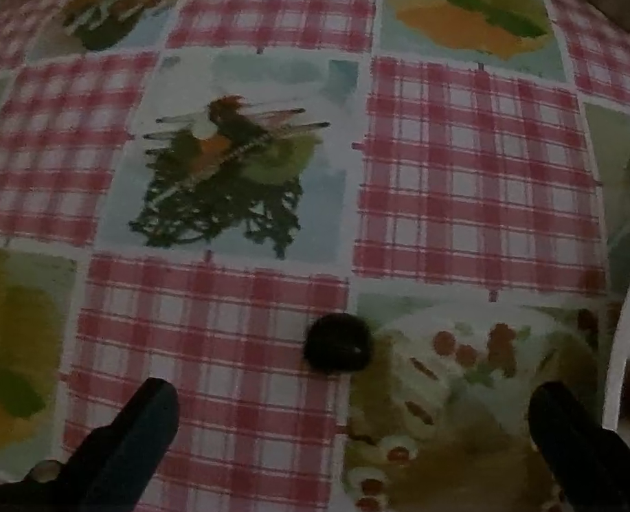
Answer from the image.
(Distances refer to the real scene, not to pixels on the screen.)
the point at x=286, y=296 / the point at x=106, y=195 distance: 4.2 inches
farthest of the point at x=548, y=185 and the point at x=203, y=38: the point at x=203, y=38
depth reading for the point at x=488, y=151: 7.5 inches
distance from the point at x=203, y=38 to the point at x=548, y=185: 8.2 inches
